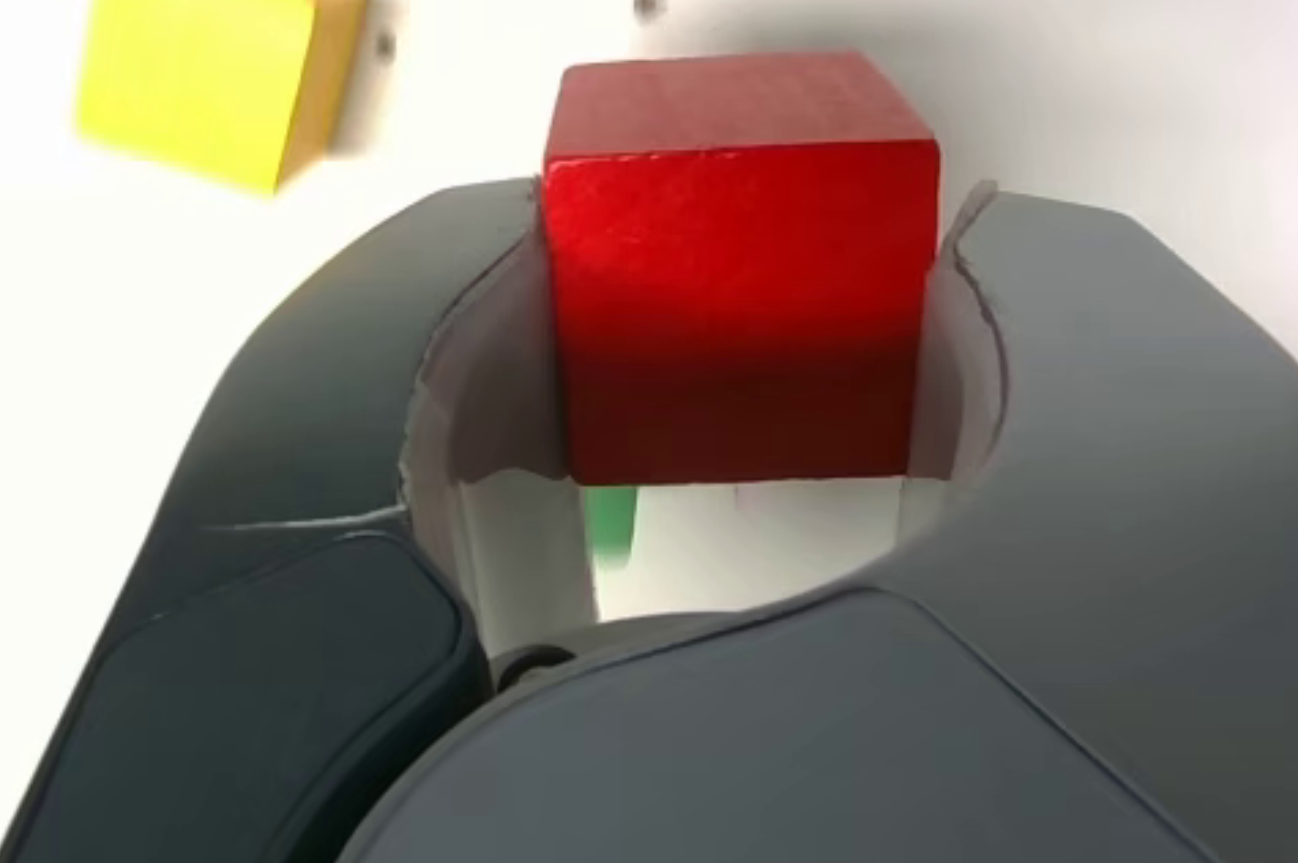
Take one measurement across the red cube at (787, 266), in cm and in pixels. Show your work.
Physical size ≈ 3.7 cm
Edges: (554, 273), (931, 263)
Size in the image = √((931 − 554)² + (273 − 263)²) = 377 px
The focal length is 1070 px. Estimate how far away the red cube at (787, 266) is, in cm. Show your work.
Depth = focal length × physical size ÷ size in the image = 1070 × 3.7 ÷ 377 = 10.5 cm
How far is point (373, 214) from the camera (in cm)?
24.4
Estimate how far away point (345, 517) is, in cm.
7.6
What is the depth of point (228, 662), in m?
0.067
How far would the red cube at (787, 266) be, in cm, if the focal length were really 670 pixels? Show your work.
Depth = focal length × physical size ÷ size in the image = 670 × 3.7 ÷ 377 = 6.6 cm
